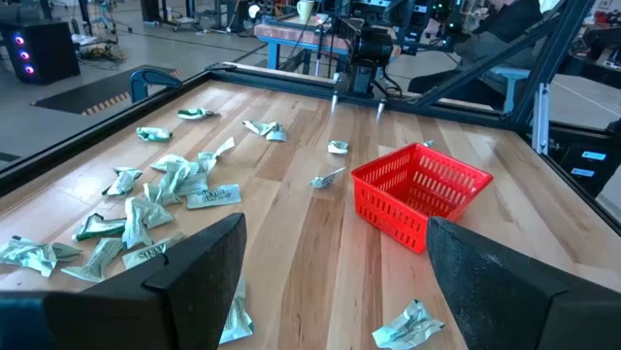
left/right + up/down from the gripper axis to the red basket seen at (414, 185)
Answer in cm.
13.5 centimeters right and 10.9 centimeters down
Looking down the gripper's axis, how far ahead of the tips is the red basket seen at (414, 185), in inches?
12.8 inches
